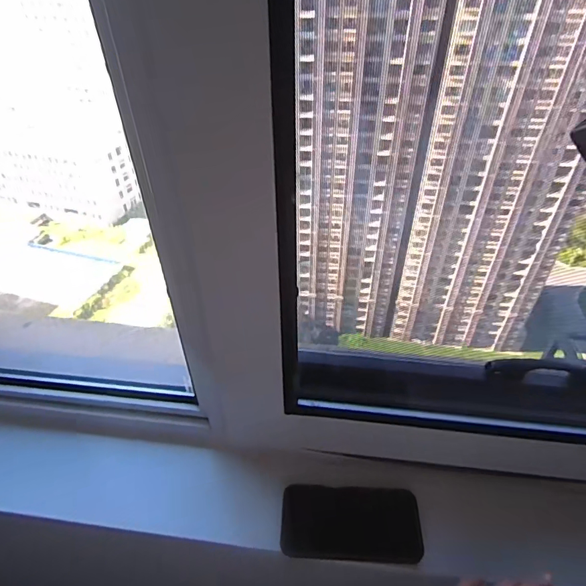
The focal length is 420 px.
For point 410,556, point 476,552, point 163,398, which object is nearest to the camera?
point 410,556

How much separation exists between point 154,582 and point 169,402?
59.0 cm

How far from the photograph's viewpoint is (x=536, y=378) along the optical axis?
56.3 centimetres

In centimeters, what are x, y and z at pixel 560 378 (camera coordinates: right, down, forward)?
(33.6, 10.5, 53.6)

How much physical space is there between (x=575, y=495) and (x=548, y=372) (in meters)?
0.142

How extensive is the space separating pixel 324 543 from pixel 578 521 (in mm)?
290

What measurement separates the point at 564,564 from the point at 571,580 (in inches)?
0.60

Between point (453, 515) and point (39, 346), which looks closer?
point (453, 515)

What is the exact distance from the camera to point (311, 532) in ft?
1.674

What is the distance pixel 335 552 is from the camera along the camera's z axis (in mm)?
500

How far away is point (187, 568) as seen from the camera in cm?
101.7

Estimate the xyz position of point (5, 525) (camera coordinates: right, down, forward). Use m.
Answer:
(-0.581, 0.466, 0.876)

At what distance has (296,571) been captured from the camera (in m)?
1.074

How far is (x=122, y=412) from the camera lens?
2.190ft

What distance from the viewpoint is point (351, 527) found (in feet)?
1.699

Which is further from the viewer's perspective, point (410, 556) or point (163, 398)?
point (163, 398)

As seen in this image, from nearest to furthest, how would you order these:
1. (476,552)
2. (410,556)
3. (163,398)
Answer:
(410,556)
(476,552)
(163,398)

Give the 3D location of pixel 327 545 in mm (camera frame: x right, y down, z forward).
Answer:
(40, 291, 504)

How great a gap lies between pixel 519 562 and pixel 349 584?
26.41 inches

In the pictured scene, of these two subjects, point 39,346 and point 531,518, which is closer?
point 531,518

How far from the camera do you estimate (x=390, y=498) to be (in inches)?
21.11

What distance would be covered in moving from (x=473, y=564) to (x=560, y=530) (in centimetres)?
12.2

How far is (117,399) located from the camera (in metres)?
0.666
